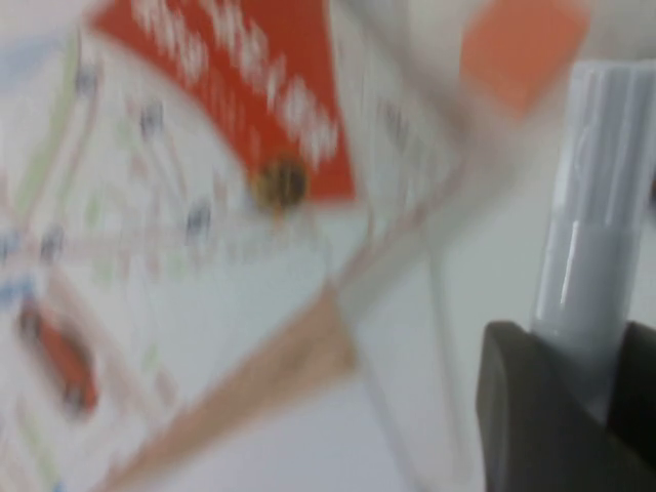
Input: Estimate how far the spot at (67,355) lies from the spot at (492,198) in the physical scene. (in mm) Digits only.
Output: 219
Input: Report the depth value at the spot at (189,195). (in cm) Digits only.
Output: 30.6
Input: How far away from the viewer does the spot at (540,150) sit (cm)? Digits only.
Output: 28.6
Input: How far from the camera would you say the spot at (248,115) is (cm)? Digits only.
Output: 30.7
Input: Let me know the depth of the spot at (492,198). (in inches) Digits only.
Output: 11.3
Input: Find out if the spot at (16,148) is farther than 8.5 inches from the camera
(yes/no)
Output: Yes.
